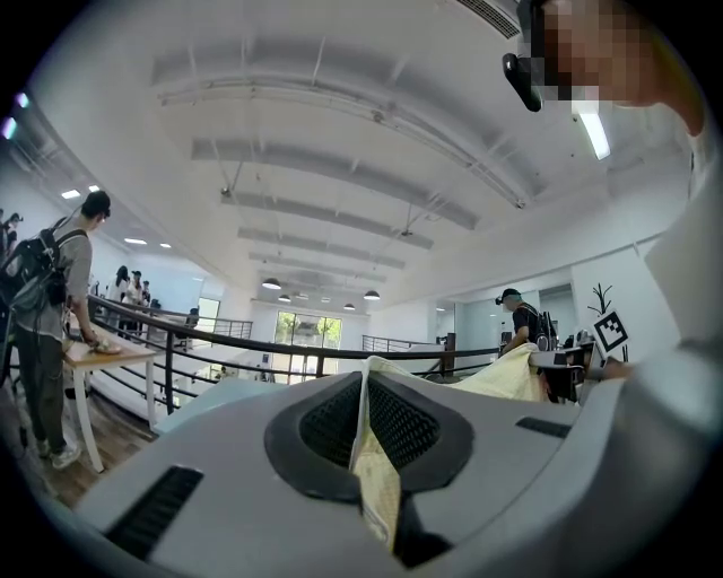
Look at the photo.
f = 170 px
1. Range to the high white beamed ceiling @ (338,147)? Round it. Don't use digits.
Two hundred fifteen centimetres.
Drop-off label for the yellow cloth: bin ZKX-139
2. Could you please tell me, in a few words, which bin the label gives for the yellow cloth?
Bin ZKX-139
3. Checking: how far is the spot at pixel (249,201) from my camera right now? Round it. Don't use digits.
Three hundred thirty-two centimetres.
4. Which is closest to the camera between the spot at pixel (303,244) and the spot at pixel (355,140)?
The spot at pixel (355,140).
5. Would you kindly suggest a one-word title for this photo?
Workspace
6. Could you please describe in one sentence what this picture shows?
A fisheye view from a gripper holding pale yellow cloth shows a bright white room with dark railings, where several people are standing and some are working at tables.
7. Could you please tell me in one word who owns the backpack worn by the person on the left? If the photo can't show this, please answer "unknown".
Unknown
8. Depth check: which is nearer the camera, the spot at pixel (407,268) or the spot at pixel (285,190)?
The spot at pixel (285,190).
